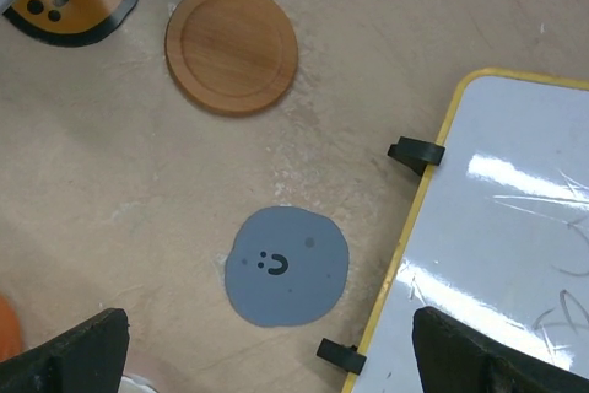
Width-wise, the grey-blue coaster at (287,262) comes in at 8.6 cm.
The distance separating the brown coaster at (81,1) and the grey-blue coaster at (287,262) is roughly 21.7 cm.
